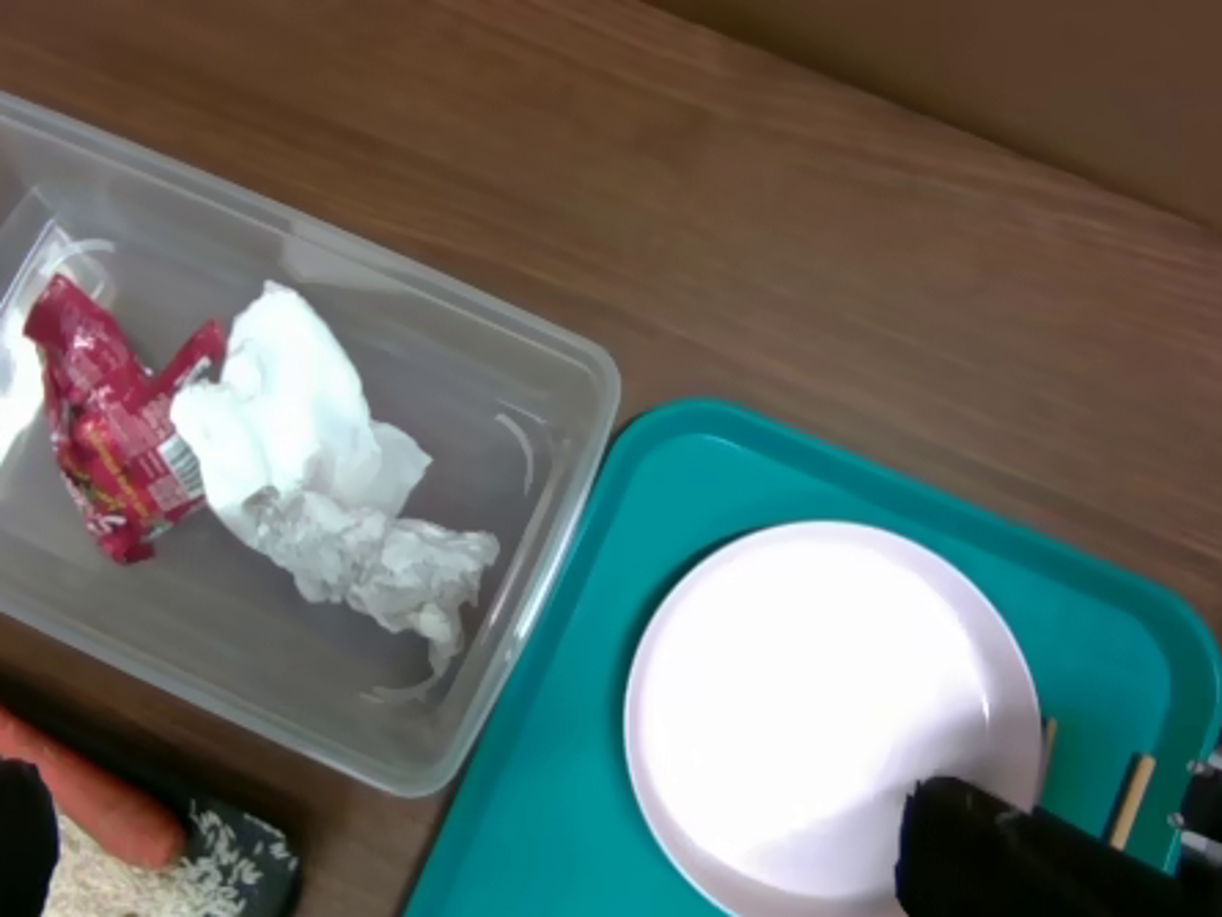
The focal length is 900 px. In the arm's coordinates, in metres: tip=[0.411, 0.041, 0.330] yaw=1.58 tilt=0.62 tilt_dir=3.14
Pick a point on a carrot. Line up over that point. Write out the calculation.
Carrot: pixel (127, 822)
Where the gripper would land: (471, 681)
Offset right in the image ≈ -0.154 m
Offset up in the image ≈ -0.064 m
Image right, in the arm's axes = (cos(yaw), sin(yaw)) = (cos(1.58), sin(1.58)) = (-0.009, 1.000)
Image up, in the arm's axes = (-sin(yaw), cos(yaw)) = (-1.000, -0.009)
Move = offset right * image right + offset up * image up = -0.154 * (-0.009, 1.000) + (-0.064) * (-1.000, -0.009) = (0.065, -0.153) m
Target = tip + move = (0.411, 0.041) + (0.065, -0.153) = (0.476, -0.112) m
Length of the move = sqrt(0.065^2 + (-0.153)^2) = 0.166 m
Lined up before moving (within 0.02 m)? 0.166 >= 0.02, so no
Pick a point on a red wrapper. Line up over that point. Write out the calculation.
Red wrapper: pixel (127, 462)
Where the gripper would land: (471, 681)
Offset right in the image ≈ -0.159 m
Offset up in the image ≈ 0.097 m
Image right, in the arm's axes = (cos(yaw), sin(yaw)) = (cos(1.58), sin(1.58)) = (-0.009, 1.000)
Image up, in the arm's axes = (-sin(yaw), cos(yaw)) = (-1.000, -0.009)
Move = offset right * image right + offset up * image up = -0.159 * (-0.009, 1.000) + 0.097 * (-1.000, -0.009) = (-0.096, -0.160) m
Target = tip + move = (0.411, 0.041) + (-0.096, -0.160) = (0.315, -0.119) m
Length of the move = sqrt((-0.096)^2 + (-0.160)^2) = 0.187 m
Lined up before moving (within 0.02 m)? 0.187 >= 0.02, so no
